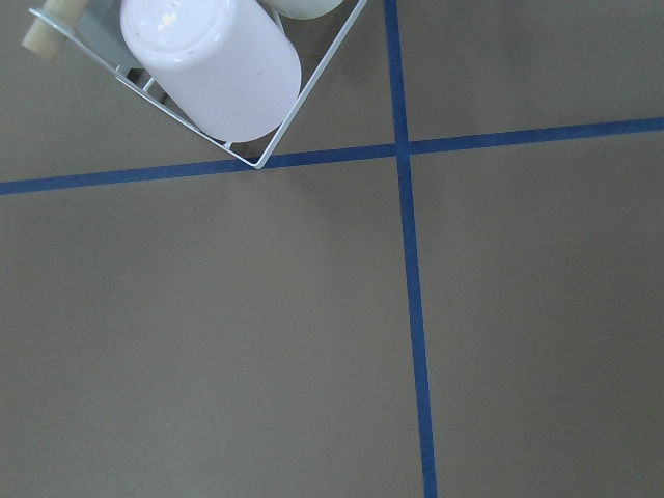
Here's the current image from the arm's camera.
What's the distance between the surface at (422, 66) and the surface at (203, 142)? Measure in millimetres. No need to be exact.
Answer: Approximately 178 mm
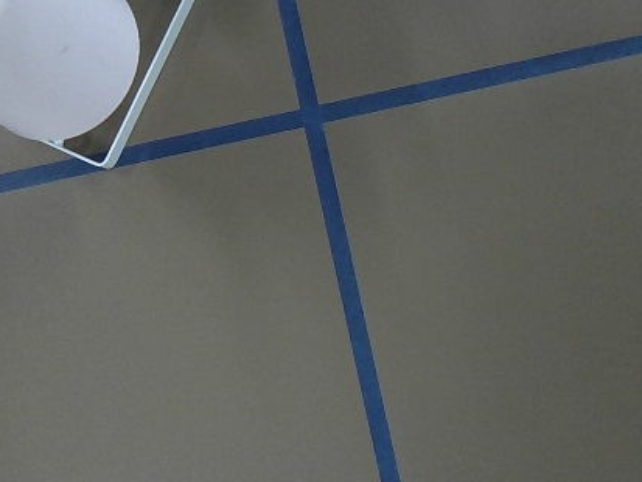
What's the distance between the surface at (611, 243) and the surface at (566, 241)? Measure in millimetres. No need to be exact.
Answer: Approximately 23 mm
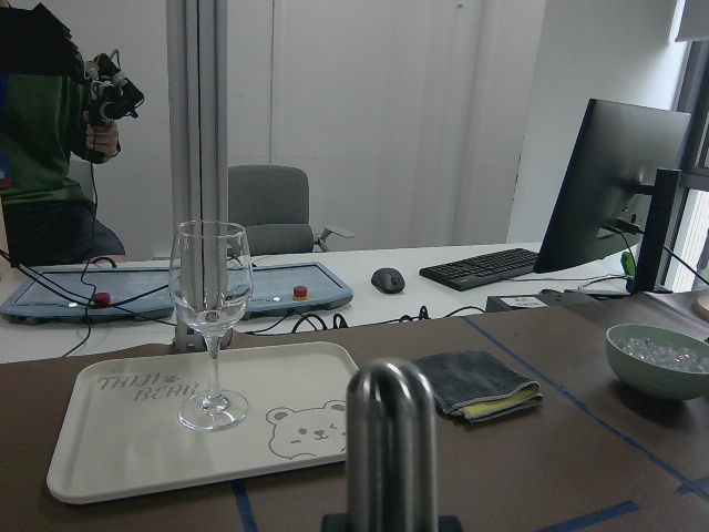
What's the distance between the surface at (659, 154) and the surface at (379, 473)? Measure in millimetres. No need to be exact.
Answer: Approximately 1233 mm
